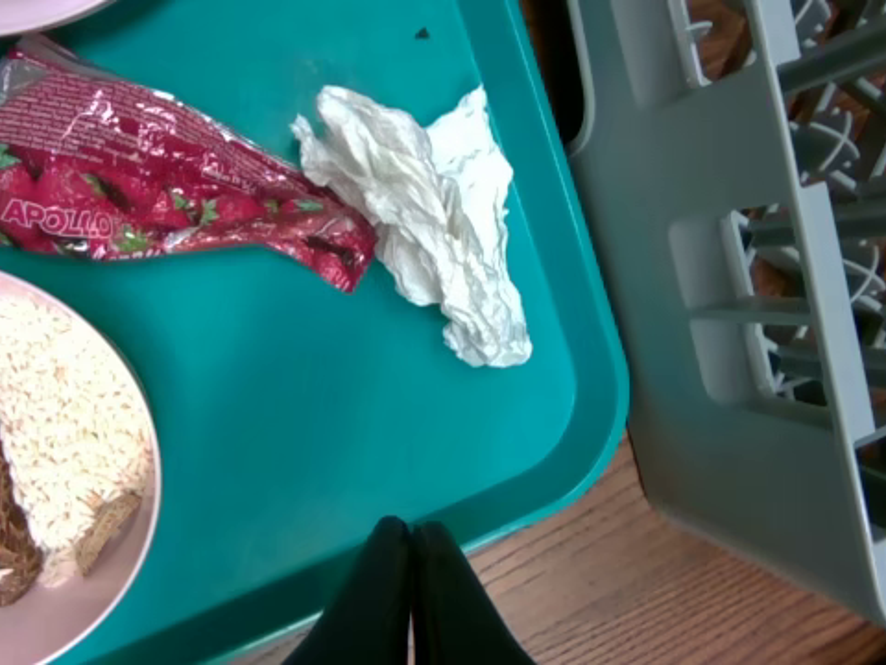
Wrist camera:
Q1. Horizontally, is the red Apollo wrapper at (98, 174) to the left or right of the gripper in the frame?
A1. left

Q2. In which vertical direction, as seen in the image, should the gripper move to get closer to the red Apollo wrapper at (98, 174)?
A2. up

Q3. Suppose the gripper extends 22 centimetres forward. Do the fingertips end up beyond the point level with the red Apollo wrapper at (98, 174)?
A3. yes

